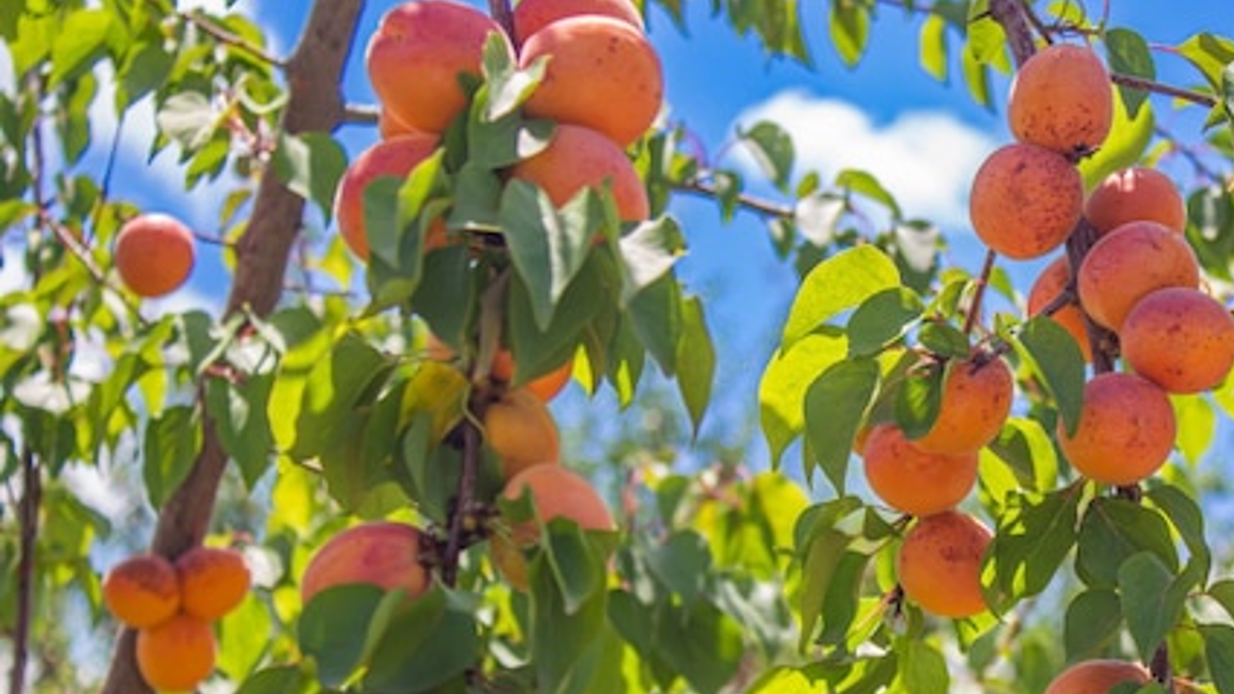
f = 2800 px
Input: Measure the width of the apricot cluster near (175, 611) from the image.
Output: 0.08 m
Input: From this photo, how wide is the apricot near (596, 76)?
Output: 0.05 m
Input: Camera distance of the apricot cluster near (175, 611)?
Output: 1.60 m
